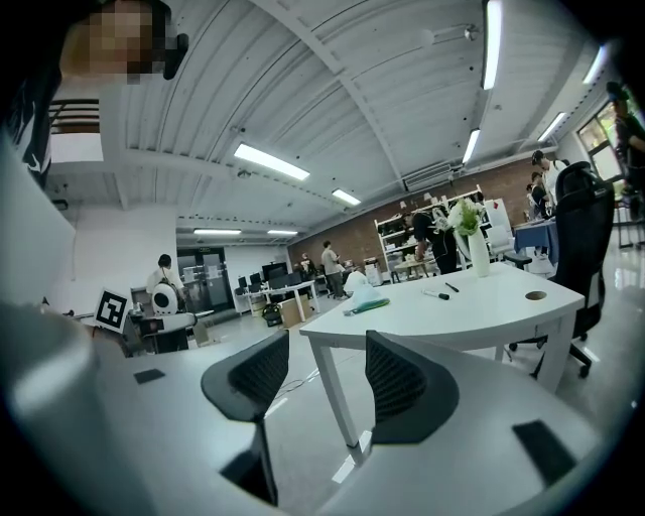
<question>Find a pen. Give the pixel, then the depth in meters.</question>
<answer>(439, 295), 0.4m</answer>
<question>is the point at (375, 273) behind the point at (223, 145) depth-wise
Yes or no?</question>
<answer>Yes</answer>
